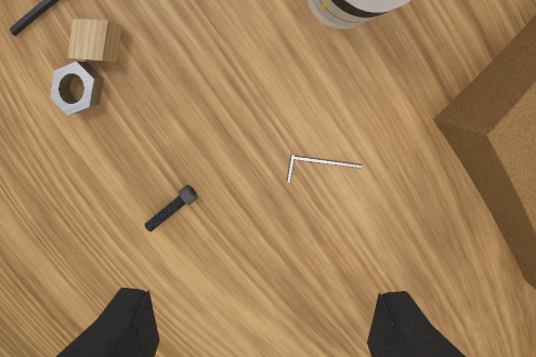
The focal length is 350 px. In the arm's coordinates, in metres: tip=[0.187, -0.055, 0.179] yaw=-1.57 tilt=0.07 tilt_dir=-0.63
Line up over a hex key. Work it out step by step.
Hex key: pixel (318, 161)
Where the gripper would land: (257, 182)
Gap right in the picture ≈ 0.042 m
Gap up in the picture ≈ 0.016 m
Picture right, in the arm's axes = (cos(yaw), sin(yaw)) = (cos(-1.57), sin(-1.57)) = (0.001, -1.000)
Picture up, in the arm's axes = (-sin(yaw), cos(yaw)) = (1.000, 0.001)
Move = gap right * picture right + gap up * picture up = 0.042 * (0.001, -1.000) + 0.016 * (1.000, 0.001) = (0.016, -0.042) m
Target = tip + move = (0.187, -0.055) + (0.016, -0.042) = (0.203, -0.097) m
Length of the move = sqrt(0.016^2 + (-0.042)^2) = 0.045 m
Lined up already (within 0.02 m)? 0.045 >= 0.02, so no
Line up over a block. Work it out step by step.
Block: pixel (94, 40)
Where the gripper would land: (257, 182)
Gap right in the picture ≈ -0.102 m
Gap up in the picture ≈ 0.098 m
Picture right, in the arm's axes = (cos(yaw), sin(yaw)) = (cos(-1.57), sin(-1.57)) = (0.001, -1.000)
Picture up, in the arm's axes = (-sin(yaw), cos(yaw)) = (1.000, 0.001)
Move = gap right * picture right + gap up * picture up = -0.102 * (0.001, -1.000) + 0.098 * (1.000, 0.001) = (0.098, 0.102) m
Target = tip + move = (0.187, -0.055) + (0.098, 0.102) = (0.285, 0.047) m
Length of the move = sqrt(0.098^2 + 0.102^2) = 0.141 m
Lined up already (within 0.02 m)? 0.141 >= 0.02, so no
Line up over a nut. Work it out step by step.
Nut: pixel (65, 92)
Where the gripper would land: (257, 182)
Gap right in the picture ≈ -0.134 m
Gap up in the picture ≈ 0.066 m
Picture right, in the arm's axes = (cos(yaw), sin(yaw)) = (cos(-1.57), sin(-1.57)) = (0.001, -1.000)
Picture up, in the arm's axes = (-sin(yaw), cos(yaw)) = (1.000, 0.001)
Move = gap right * picture right + gap up * picture up = -0.134 * (0.001, -1.000) + 0.066 * (1.000, 0.001) = (0.066, 0.134) m
Target = tip + move = (0.187, -0.055) + (0.066, 0.134) = (0.253, 0.079) m
Length of the move = sqrt(0.066^2 + 0.134^2) = 0.149 m
Lined up already (within 0.02 m)? 0.149 >= 0.02, so no
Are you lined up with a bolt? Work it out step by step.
Bolt: pixel (172, 207)
Where the gripper would land: (257, 182)
Gap right in the picture ≈ -0.058 m
Gap up in the picture ≈ -0.015 m
Picture right, in the arm's axes = (cos(yaw), sin(yaw)) = (cos(-1.57), sin(-1.57)) = (0.001, -1.000)
Picture up, in the arm's axes = (-sin(yaw), cos(yaw)) = (1.000, 0.001)
Move = gap right * picture right + gap up * picture up = -0.058 * (0.001, -1.000) + (-0.015) * (1.000, 0.001) = (-0.015, 0.058) m
Target = tip + move = (0.187, -0.055) + (-0.015, 0.058) = (0.172, 0.003) m
Length of the move = sqrt((-0.015)^2 + 0.058^2) = 0.060 m
Lined up (within 0.02 m)? 0.060 >= 0.02, so no
